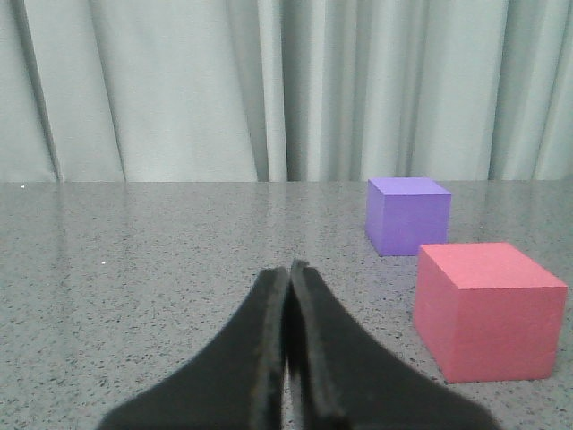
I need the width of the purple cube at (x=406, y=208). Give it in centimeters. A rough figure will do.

8

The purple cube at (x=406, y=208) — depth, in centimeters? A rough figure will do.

39

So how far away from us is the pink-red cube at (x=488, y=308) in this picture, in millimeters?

235

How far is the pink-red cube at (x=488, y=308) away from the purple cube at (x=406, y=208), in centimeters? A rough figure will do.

17

